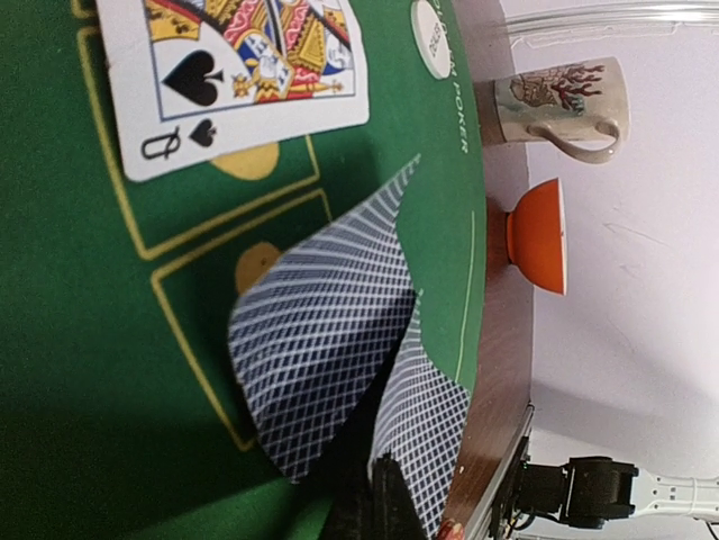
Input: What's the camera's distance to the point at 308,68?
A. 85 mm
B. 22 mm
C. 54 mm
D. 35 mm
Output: A
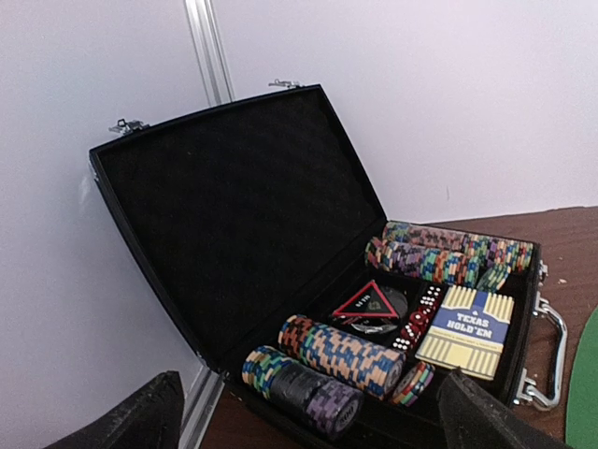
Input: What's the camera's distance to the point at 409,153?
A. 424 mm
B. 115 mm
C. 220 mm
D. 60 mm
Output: A
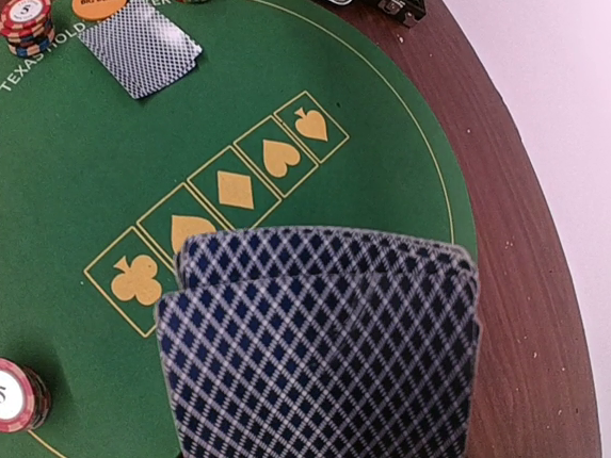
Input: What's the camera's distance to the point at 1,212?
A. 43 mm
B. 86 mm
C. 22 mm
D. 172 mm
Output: D
